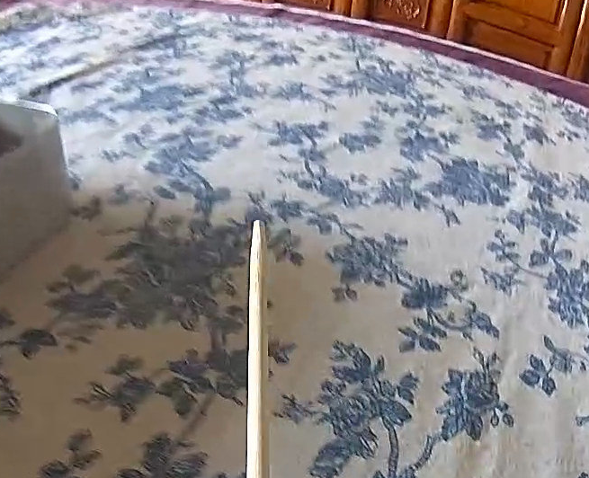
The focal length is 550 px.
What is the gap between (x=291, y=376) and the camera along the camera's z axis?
19.8 cm

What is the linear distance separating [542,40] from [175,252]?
108.9cm

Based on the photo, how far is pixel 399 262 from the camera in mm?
260

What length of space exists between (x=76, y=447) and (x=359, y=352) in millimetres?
111

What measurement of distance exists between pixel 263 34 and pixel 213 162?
309 mm

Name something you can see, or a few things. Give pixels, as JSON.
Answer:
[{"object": "thin pale wooden chopstick", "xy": [256, 374]}]

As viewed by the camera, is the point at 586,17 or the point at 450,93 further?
the point at 586,17

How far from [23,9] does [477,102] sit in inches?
25.55

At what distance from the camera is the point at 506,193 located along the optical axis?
1.100 feet

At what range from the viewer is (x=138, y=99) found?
407mm

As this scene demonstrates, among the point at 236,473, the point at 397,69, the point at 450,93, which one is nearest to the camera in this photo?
the point at 236,473

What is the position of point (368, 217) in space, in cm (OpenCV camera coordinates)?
(3.8, -1.2, 29.0)

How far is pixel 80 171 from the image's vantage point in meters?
0.312

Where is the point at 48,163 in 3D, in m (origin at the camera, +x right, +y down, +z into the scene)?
(-0.112, -0.040, 0.241)

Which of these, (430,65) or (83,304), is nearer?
(83,304)

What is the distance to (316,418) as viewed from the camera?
183 mm

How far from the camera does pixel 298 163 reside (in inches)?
13.02

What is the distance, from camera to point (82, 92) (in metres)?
0.423
